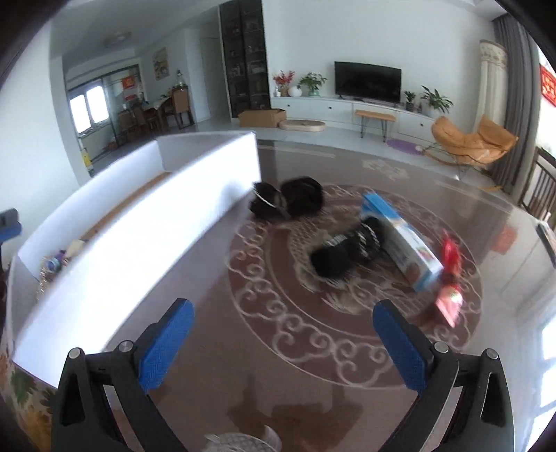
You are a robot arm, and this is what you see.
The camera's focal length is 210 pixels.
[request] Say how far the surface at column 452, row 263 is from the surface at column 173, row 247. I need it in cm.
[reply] 32.5cm
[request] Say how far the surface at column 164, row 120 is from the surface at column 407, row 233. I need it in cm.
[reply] 459.4cm
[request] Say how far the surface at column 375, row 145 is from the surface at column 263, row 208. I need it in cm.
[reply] 221.7cm
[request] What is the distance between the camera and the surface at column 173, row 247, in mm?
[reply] 223mm
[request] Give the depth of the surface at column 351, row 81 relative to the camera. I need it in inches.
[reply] 82.6in
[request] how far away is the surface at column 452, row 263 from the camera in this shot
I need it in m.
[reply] 0.189m
